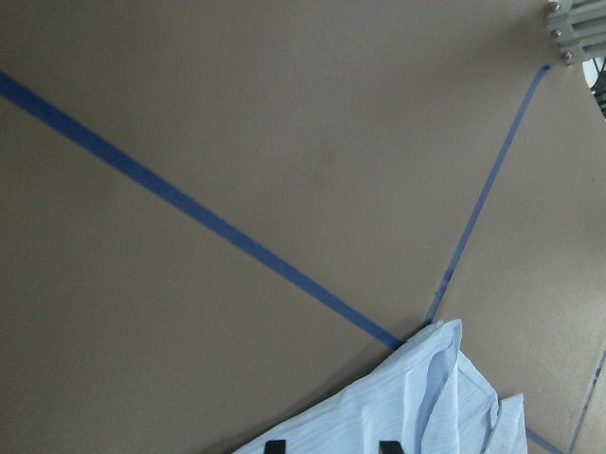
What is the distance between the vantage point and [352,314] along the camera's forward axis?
0.344 meters

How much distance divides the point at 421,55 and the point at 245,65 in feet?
0.544

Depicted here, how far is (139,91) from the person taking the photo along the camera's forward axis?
24.0 centimetres

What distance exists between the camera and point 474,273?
1.414ft

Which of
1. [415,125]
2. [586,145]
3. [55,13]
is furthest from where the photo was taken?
[586,145]

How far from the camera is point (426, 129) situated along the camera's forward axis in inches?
14.75

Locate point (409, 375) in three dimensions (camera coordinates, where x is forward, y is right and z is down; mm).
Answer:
(379, 91, 126)

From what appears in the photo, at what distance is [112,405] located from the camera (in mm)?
246

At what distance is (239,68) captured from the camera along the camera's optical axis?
0.891ft

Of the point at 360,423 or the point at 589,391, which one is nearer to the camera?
the point at 360,423

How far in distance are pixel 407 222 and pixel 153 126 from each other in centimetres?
21.7

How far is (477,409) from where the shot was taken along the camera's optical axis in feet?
1.471

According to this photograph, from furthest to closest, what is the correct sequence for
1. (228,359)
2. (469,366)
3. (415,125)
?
(469,366)
(415,125)
(228,359)

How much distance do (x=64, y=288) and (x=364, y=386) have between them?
233 mm

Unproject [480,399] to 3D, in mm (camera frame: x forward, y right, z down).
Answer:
(450, 181, 174)

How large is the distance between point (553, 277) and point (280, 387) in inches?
15.11

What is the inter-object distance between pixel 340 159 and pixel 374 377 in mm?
178

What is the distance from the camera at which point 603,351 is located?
633 mm

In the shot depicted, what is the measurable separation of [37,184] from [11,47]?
6.5 cm

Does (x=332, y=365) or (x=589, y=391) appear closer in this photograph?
(x=332, y=365)

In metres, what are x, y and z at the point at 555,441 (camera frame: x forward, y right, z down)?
(0.571, 0.329, 0.277)

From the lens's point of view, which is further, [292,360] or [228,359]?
[292,360]

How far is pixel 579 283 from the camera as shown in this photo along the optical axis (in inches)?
22.32
